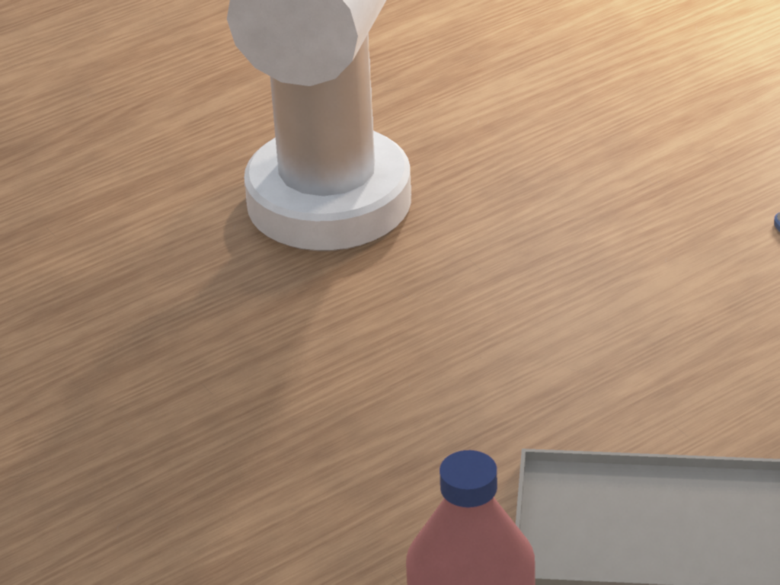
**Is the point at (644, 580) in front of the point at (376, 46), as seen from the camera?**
Yes

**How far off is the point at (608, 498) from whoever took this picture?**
144 cm

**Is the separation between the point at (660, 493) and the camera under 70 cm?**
No

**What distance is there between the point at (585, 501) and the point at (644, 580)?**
8 cm

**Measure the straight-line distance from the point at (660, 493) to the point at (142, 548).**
34 cm

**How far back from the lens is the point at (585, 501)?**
143 cm

